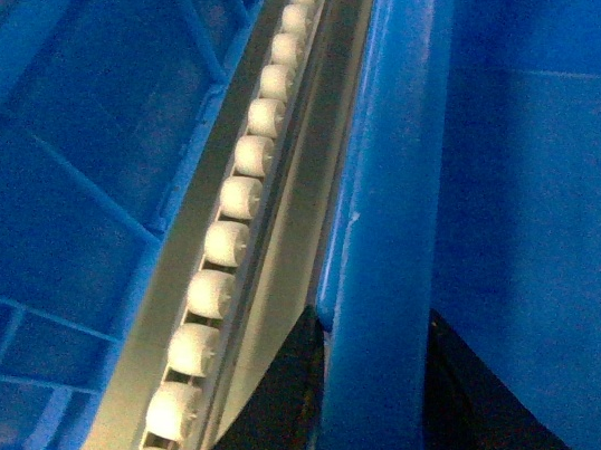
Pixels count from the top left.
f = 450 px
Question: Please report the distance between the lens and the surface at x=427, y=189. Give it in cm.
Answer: approx. 8 centimeters

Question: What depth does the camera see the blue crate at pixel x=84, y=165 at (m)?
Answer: approx. 0.23 meters

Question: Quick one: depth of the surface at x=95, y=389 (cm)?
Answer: approx. 27 centimeters

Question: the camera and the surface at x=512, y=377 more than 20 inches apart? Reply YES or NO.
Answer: NO

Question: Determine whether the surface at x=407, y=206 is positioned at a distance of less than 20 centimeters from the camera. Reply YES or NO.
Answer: YES

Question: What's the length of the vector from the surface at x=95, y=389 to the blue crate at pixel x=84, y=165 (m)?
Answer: approx. 0.13 meters

